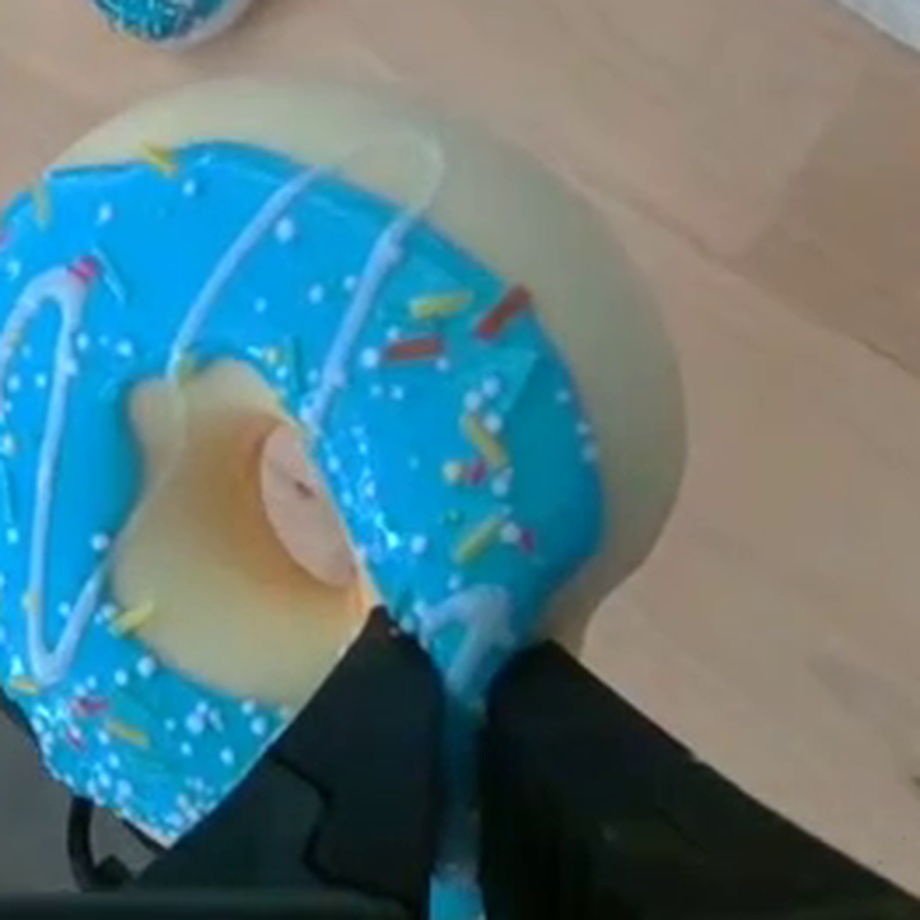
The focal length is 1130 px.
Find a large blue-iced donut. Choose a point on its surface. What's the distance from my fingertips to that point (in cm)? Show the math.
Where the fingertips would meet: at (454, 648), depth ≈ 10.9 cm
Large blue-iced donut: at (232, 295), depth ≈ 9.7 cm
Ahead = object depth - fingertip depth = 9.7 - 10.9 = -1.2 cm
Right of the fingertips ≈ -2.0 cm
Down from the fingertips ≈ -3.2 cm
Straight-line distance = √(ahead² + right² + down²) = √((-1.2)² + (-2.0)² + (-3.2)²) = 4.0 cm
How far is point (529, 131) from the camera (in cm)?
23.1
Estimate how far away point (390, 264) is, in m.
0.090
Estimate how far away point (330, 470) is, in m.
0.095
